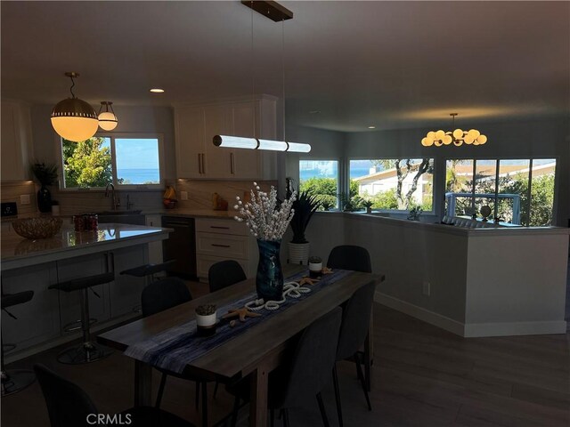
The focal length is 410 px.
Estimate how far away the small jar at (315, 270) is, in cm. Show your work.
Endpoints: (315, 261), (315, 278)
Physical size ≈ 11.9 cm
Apparent size = 278 - 261 = 17 px
Depth = focal length · physical size / apparent size = 410 · 11.9 / 17 = 287.0 cm
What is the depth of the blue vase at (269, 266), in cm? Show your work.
Endpoints: (269, 240), (269, 300)
Physical size ≈ 34.0 cm
Apparent size = 300 - 240 = 60 px
Depth = focal length · physical size / apparent size = 410 · 34.0 / 60 = 232.3 cm
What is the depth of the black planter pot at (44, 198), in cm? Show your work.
Endpoints: (44, 185), (44, 213)
Physical size ≈ 38.0 cm
Apparent size = 213 - 185 = 28 px
Depth = focal length · physical size / apparent size = 410 · 38.0 / 28 = 556.4 cm
